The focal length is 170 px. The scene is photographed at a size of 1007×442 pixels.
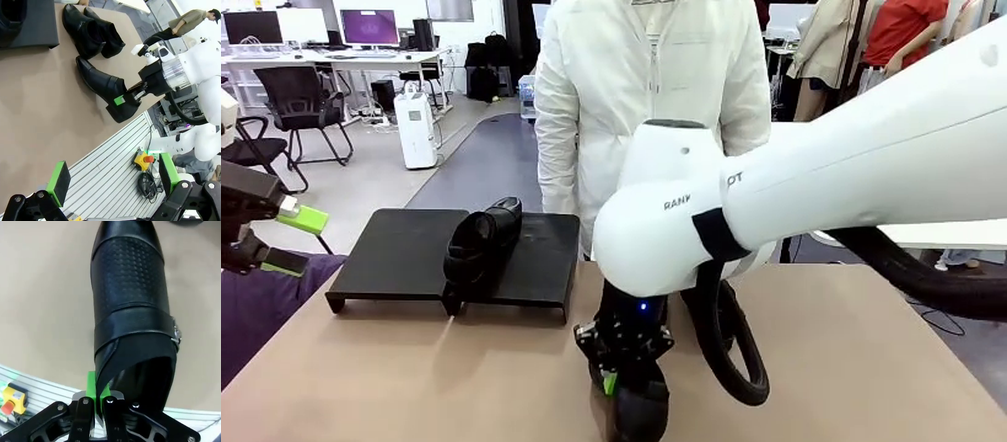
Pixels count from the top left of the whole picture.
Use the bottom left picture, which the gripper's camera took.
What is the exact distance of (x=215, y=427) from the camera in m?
0.466

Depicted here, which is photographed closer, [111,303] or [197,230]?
[111,303]

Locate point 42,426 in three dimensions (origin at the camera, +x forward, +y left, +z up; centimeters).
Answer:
(7.9, 3.8, -5.4)

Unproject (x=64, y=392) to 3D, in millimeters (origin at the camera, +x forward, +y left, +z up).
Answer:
(474, 138, -188)

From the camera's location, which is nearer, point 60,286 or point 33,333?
point 60,286

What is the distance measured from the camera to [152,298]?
125mm

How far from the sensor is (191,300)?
217 millimetres

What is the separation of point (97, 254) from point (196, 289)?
0.148 m

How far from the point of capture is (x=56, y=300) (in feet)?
0.773

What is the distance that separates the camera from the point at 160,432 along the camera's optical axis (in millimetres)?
82

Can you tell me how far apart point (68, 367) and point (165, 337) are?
203 millimetres

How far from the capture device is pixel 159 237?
19.3 cm

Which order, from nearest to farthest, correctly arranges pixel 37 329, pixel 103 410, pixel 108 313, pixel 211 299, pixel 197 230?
pixel 103 410 → pixel 108 313 → pixel 197 230 → pixel 211 299 → pixel 37 329

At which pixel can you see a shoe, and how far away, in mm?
(131, 299), 122 mm

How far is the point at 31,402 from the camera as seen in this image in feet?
1.670

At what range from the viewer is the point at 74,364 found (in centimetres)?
27.0

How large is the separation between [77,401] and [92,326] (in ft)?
0.492
